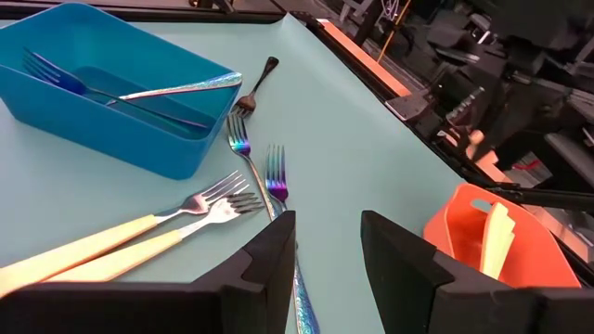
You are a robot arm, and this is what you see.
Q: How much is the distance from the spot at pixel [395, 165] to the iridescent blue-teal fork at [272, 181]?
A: about 9 in
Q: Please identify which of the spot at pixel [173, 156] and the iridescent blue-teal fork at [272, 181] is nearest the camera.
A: the spot at pixel [173, 156]
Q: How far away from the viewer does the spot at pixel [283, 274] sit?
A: about 3 in
